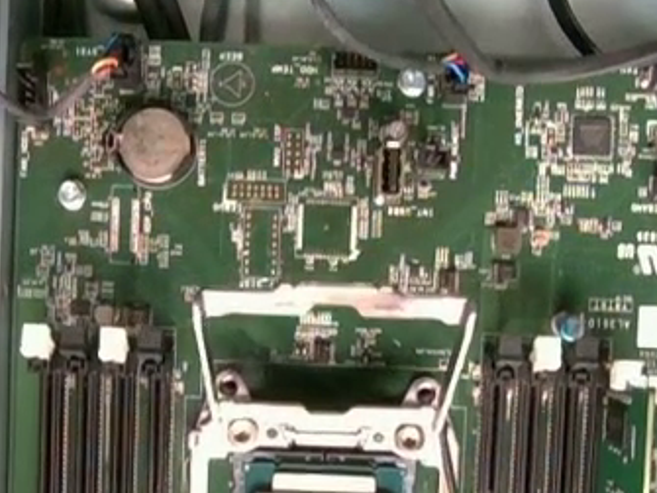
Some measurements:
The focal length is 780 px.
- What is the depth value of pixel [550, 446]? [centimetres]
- about 21.6 cm
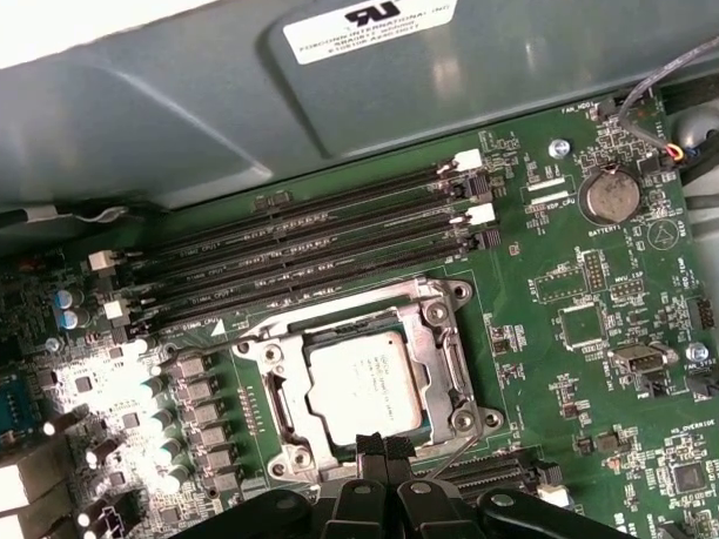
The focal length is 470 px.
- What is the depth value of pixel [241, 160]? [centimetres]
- about 15.3 cm
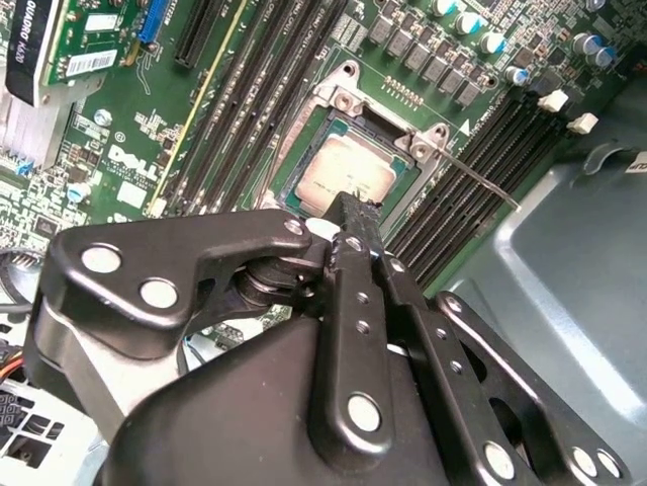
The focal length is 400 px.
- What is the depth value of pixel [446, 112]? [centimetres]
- about 19.9 cm
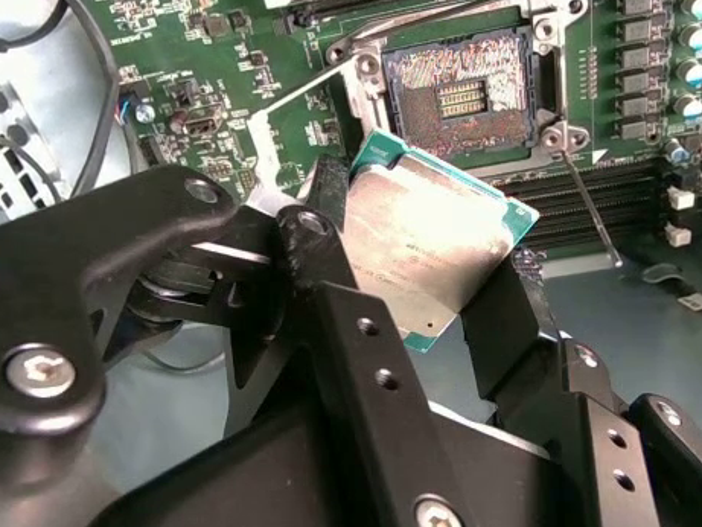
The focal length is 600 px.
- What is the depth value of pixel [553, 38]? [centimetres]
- about 23.1 cm
